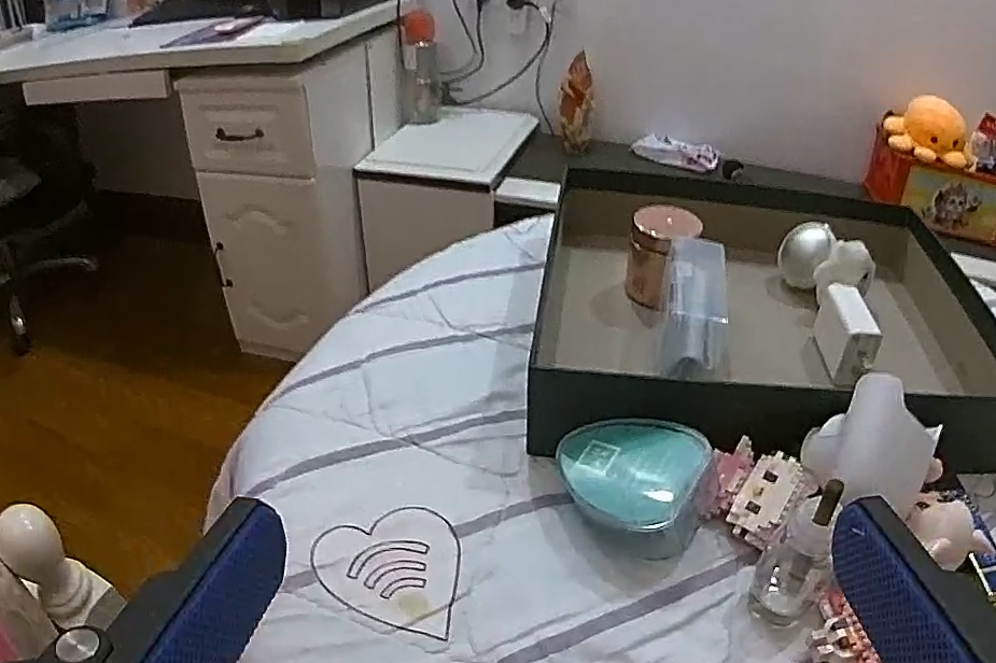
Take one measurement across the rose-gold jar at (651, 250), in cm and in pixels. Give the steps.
Actual size ≈ 6.5 cm
Opposite edges: (627, 294), (677, 207)
Size in the image = √((677 - 627)² + (294 - 207)²) = 100 px
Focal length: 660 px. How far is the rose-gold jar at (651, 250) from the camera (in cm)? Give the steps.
Depth = focal length · actual size / size in the image = 660 · 6.5 / 100 = 42.9 cm
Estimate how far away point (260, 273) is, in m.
1.30
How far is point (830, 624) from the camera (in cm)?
23.1
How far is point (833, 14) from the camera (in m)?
1.27
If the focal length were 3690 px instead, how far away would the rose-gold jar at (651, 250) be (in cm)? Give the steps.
Depth = focal length · actual size / size in the image = 3690 · 6.5 / 100 = 239.8 cm
